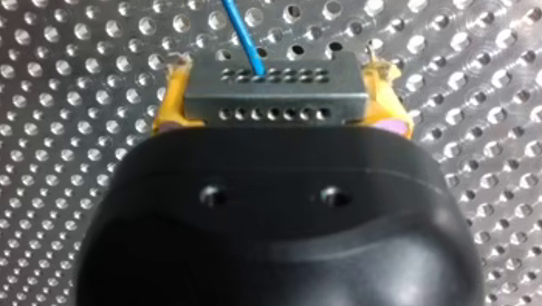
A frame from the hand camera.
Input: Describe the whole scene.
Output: A black gripper body with two round holes fills the lower part of the view, with yellow fingers at its far end. Between the fingers is a grey metal piece with rows of holes, and a thin blue cable or rod reaches it from above. Behind everything is a shiny metal surface covered in a grid of holes.
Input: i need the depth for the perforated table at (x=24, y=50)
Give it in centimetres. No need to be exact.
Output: That's 27 centimetres.
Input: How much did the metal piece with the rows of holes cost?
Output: Can't tell from the photo.
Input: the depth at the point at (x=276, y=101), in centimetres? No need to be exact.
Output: 12 centimetres from the camera.
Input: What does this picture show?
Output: It shows a black gripper with yellow fingers on either side of a grey metal piece with holes, with a thin blue strand touching it, over a perforated metal surface.
